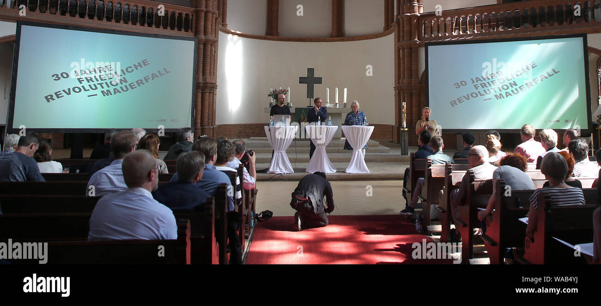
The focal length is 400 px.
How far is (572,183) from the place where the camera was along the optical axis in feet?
9.05

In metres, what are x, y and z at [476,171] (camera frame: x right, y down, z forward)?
(1.53, 0.16, 3.49)

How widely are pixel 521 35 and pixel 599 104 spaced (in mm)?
3451

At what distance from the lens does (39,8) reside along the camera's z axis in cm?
891

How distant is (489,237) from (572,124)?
22.5 ft

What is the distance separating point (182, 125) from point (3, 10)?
4.43m

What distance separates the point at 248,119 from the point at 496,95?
7.45 m

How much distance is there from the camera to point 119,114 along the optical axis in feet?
25.5

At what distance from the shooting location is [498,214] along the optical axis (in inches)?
103

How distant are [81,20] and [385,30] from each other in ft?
28.1

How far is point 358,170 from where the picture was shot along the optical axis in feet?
25.2

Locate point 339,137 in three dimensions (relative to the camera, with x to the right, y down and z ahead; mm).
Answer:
(1014, -396, 10438)

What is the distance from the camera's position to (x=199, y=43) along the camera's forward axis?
10688 mm

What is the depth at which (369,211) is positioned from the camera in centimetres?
502

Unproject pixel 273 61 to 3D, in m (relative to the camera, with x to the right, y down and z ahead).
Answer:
(-0.88, -3.03, 13.38)

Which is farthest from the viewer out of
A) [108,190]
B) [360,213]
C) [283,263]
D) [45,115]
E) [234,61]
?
[234,61]

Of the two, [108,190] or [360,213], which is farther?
[360,213]

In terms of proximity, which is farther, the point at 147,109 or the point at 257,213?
the point at 147,109

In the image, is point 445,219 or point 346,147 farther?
point 346,147

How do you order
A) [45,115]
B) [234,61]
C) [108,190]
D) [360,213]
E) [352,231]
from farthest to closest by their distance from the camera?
[234,61], [45,115], [360,213], [352,231], [108,190]

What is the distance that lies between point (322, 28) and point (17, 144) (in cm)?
1161

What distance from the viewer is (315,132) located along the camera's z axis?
7.39 m
